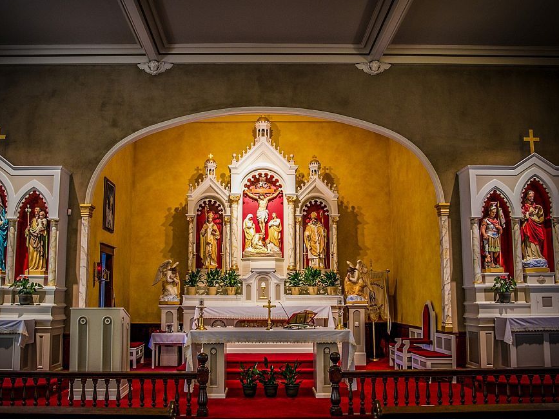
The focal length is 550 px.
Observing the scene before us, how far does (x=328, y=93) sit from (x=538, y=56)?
3.21 metres

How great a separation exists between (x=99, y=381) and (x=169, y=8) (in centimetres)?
474

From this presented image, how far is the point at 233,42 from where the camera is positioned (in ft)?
26.8

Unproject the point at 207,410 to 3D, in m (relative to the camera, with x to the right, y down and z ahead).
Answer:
(-0.75, 2.10, 5.62)

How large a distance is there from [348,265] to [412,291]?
145 cm

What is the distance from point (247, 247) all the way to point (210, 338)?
13.3ft

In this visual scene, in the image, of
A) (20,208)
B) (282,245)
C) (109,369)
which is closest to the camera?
(109,369)

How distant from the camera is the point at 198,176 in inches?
465

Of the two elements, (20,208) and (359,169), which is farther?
(359,169)

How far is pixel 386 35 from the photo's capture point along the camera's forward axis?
301 inches

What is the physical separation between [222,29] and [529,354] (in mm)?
6011

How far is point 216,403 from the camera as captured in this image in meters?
6.26

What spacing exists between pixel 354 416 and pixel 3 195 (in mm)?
5648

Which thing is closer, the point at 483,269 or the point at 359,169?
the point at 483,269

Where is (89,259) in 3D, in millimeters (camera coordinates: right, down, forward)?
(-2881, 756, 8192)

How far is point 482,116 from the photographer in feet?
27.5

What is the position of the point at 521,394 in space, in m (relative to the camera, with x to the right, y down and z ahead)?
(2.67, 2.05, 6.10)

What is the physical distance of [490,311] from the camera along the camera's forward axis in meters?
7.46

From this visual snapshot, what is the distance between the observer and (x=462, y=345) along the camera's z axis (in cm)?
777

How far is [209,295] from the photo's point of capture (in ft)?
33.0

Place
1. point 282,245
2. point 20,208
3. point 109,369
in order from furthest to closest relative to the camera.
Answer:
point 282,245
point 20,208
point 109,369

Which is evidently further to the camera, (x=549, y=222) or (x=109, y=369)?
(x=549, y=222)

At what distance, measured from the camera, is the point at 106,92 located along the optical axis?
820cm
